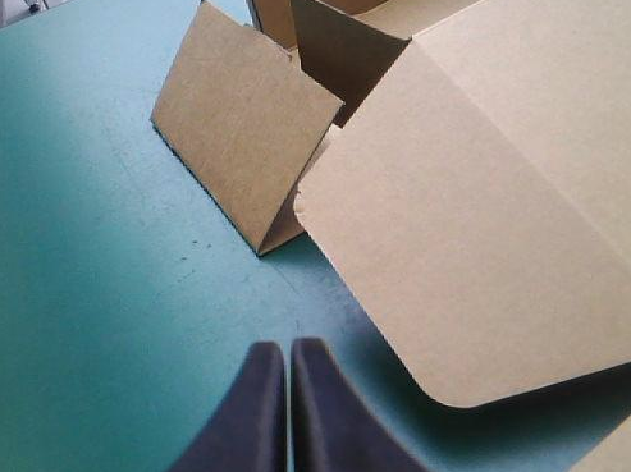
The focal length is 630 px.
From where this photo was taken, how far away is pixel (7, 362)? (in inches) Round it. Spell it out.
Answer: Fourteen inches
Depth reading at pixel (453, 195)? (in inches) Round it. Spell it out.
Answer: Eleven inches
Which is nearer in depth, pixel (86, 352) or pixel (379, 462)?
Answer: Pixel (379, 462)
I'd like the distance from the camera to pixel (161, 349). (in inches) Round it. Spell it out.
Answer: Thirteen inches
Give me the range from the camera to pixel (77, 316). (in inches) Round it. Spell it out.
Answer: Fourteen inches
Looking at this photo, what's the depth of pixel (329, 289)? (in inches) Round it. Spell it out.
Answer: Fourteen inches
